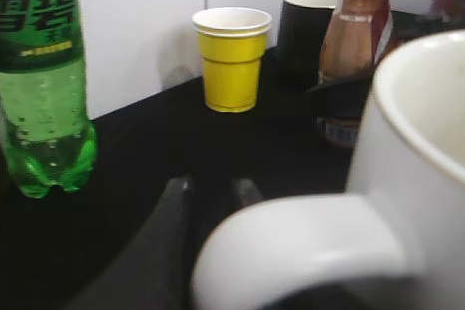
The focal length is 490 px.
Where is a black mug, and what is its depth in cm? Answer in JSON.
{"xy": [306, 10], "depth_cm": 46.7}
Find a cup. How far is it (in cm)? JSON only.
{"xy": [232, 33], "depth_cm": 40.9}
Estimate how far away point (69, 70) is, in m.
0.304
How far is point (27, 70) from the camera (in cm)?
29.2
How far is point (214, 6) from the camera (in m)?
0.519
